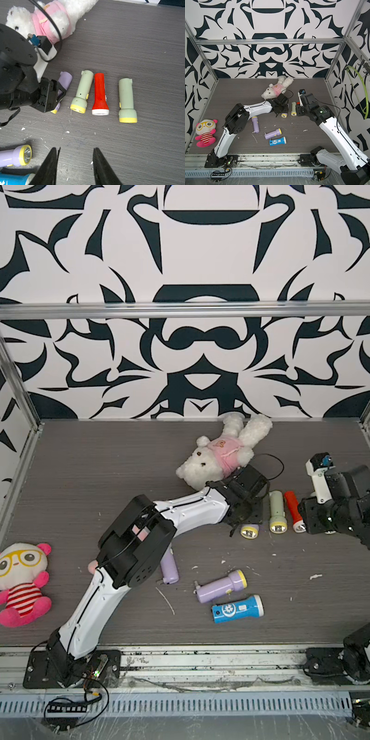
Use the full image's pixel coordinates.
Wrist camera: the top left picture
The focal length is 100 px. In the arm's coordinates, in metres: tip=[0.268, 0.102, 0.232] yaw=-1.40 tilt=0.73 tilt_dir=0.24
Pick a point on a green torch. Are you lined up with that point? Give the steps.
Green torch: pixel (82, 92)
Where the gripper would land if lowered straight down: (82, 132)
Gap right in the picture ≈ 0.002 m
Gap up in the picture ≈ 0.104 m
Picture right, in the arm's axes = (cos(yaw), sin(yaw)) = (cos(-1.40), sin(-1.40)) = (0.170, -0.985)
Picture up, in the arm's axes = (-sin(yaw), cos(yaw)) = (0.985, 0.170)
Move = gap right * picture right + gap up * picture up = 0.002 * (0.170, -0.985) + 0.104 * (0.985, 0.170) = (0.103, 0.016) m
Target = tip + move = (0.268, 0.102) + (0.103, 0.016) = (0.371, 0.118) m
Distance to move = sqrt(0.103^2 + 0.016^2) = 0.104 m
Lined up (within 0.02 m)? 0.104 >= 0.02, so no
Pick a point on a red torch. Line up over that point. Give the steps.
Red torch: pixel (99, 94)
Where the gripper would land if lowered straight down: (82, 132)
Gap right in the picture ≈ 0.049 m
Gap up in the picture ≈ 0.098 m
Picture right, in the arm's axes = (cos(yaw), sin(yaw)) = (cos(-1.40), sin(-1.40)) = (0.170, -0.985)
Picture up, in the arm's axes = (-sin(yaw), cos(yaw)) = (0.985, 0.170)
Move = gap right * picture right + gap up * picture up = 0.049 * (0.170, -0.985) + 0.098 * (0.985, 0.170) = (0.105, -0.032) m
Target = tip + move = (0.268, 0.102) + (0.105, -0.032) = (0.373, 0.070) m
Distance to move = sqrt(0.105^2 + (-0.032)^2) = 0.110 m
Lined up to begin with (within 0.02 m)? 0.110 >= 0.02, so no
